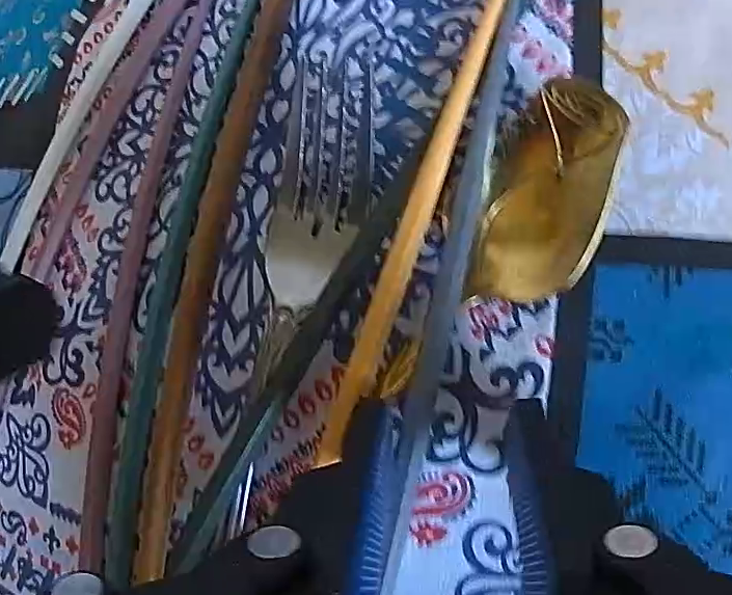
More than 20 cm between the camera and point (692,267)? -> Nope
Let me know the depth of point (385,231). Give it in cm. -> 14.1 cm from the camera.
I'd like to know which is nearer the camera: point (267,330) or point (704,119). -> That would be point (704,119).
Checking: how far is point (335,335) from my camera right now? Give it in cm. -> Somewhere near 14.3 cm.
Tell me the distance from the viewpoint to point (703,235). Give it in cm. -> Approximately 11.8 cm.
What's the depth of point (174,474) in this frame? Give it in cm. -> That's 15.3 cm.
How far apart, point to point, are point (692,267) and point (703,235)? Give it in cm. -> Best guess: 0.7 cm.
